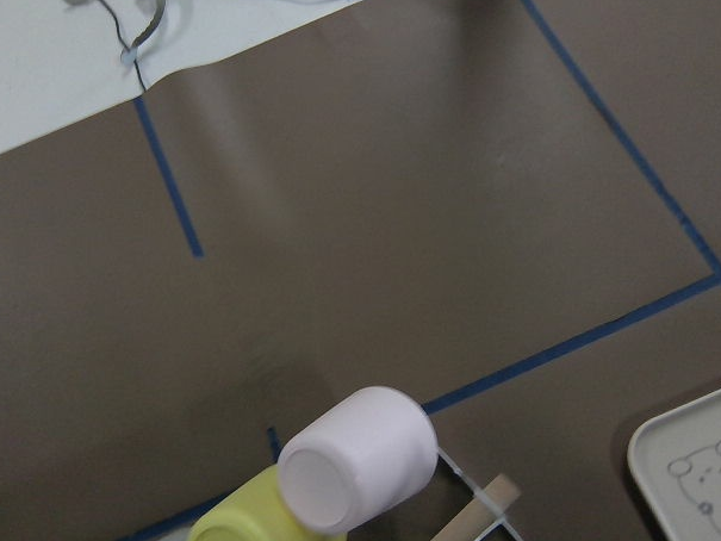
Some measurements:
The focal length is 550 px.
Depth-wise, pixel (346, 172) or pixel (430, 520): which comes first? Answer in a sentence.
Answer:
From the camera's viewpoint, the closer of pixel (346, 172) and pixel (430, 520) is pixel (430, 520).
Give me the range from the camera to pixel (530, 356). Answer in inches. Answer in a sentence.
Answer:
In this image, the depth of pixel (530, 356) is roughly 18.0 in.
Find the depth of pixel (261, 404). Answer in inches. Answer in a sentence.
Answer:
The camera is separated from pixel (261, 404) by 18.2 in.
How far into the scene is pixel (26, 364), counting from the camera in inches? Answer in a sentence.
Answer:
In this image, the depth of pixel (26, 364) is roughly 19.3 in.
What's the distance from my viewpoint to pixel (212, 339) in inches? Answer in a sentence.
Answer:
Along the camera's viewing axis, pixel (212, 339) is 19.0 in out.
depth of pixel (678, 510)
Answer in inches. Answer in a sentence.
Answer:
From the look of it, pixel (678, 510) is 16.2 in from the camera.
